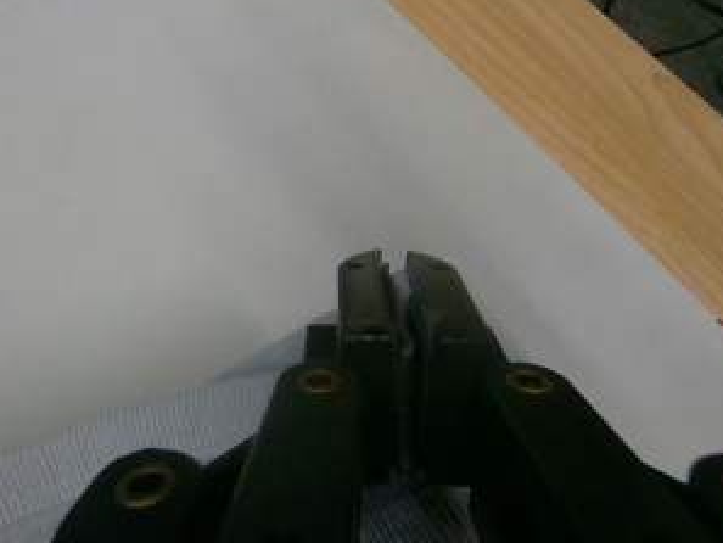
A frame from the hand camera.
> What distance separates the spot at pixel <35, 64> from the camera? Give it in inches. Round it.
About 7 in
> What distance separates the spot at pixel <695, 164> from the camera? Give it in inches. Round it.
About 9 in
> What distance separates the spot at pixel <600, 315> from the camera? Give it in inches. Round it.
About 7 in
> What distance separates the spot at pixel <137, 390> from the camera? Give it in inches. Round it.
About 6 in
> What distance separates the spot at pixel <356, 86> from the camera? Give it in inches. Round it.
About 8 in
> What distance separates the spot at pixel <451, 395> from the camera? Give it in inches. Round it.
About 3 in
